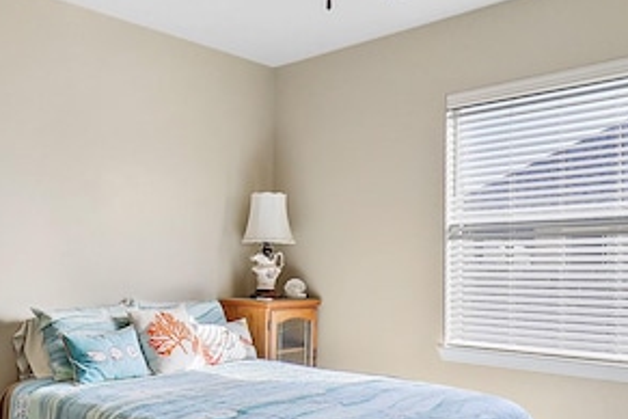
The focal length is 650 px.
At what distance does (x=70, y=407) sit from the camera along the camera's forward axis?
2465mm

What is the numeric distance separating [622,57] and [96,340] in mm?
2712

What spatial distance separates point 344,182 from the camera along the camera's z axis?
4.22 meters

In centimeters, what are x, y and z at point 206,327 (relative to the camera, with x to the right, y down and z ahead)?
(-58, 63, 343)

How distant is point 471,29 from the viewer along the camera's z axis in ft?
12.5

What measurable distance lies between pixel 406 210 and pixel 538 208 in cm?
70

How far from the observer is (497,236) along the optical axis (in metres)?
3.68

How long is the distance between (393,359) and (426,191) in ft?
3.24

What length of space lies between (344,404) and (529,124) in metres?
1.88

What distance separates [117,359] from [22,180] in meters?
1.02

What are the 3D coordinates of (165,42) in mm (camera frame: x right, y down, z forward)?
(-897, -984, 3897)

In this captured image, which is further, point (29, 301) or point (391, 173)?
point (391, 173)

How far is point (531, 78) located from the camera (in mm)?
3592

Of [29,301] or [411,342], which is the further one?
[411,342]

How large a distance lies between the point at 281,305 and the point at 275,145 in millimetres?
1202

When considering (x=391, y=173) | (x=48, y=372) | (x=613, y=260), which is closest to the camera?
(x=48, y=372)

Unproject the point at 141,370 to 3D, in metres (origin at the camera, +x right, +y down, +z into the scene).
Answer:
(-0.82, 0.77, 2.96)

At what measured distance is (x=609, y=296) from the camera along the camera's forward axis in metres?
3.33

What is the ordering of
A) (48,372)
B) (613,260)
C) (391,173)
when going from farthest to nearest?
(391,173)
(613,260)
(48,372)

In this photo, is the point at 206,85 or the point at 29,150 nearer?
the point at 29,150

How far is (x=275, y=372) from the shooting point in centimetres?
317

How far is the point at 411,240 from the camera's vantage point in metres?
3.93

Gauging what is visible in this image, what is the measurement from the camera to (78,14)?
3.40m
